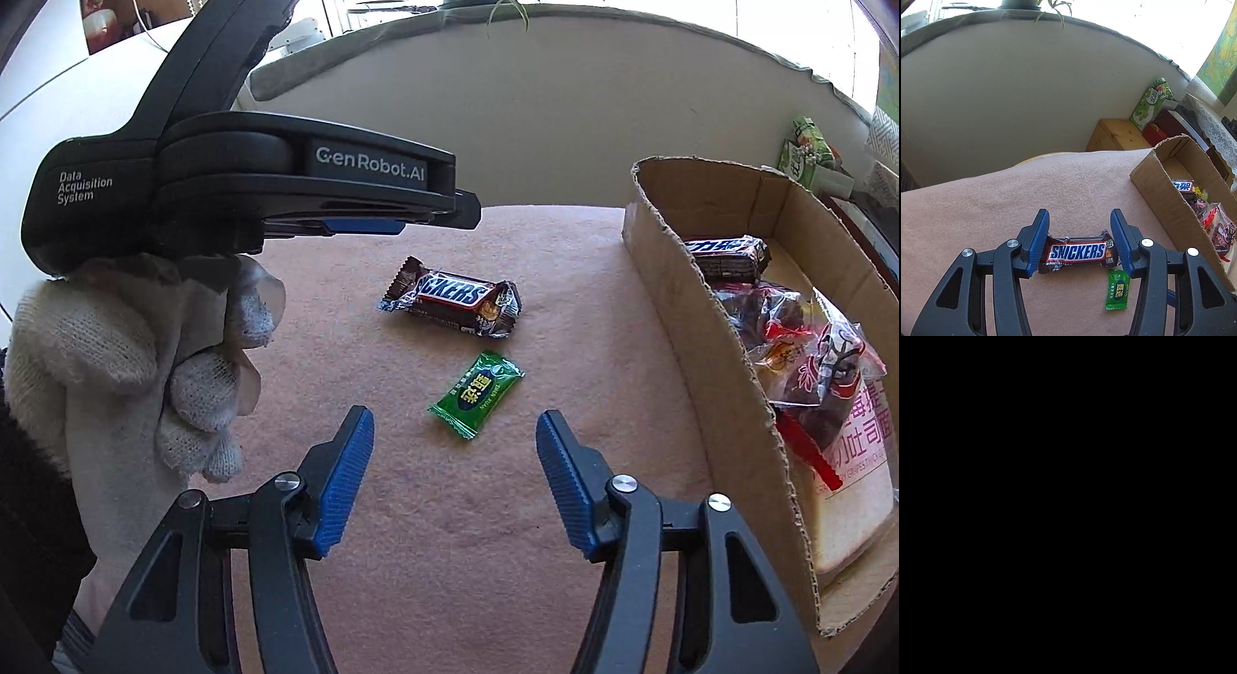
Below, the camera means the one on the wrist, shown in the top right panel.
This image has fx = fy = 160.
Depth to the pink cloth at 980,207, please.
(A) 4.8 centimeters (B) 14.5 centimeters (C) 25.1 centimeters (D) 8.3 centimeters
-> B
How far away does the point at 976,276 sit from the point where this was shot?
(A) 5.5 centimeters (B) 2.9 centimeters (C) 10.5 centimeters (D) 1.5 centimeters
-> A
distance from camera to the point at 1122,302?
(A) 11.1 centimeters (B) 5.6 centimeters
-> A
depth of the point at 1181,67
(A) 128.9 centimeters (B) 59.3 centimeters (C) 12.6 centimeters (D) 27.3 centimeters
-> B
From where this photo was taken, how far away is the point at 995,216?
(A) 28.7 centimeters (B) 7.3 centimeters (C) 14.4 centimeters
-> C
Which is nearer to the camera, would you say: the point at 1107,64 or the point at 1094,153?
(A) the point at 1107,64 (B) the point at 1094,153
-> B
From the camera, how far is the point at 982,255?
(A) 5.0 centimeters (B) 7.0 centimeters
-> B
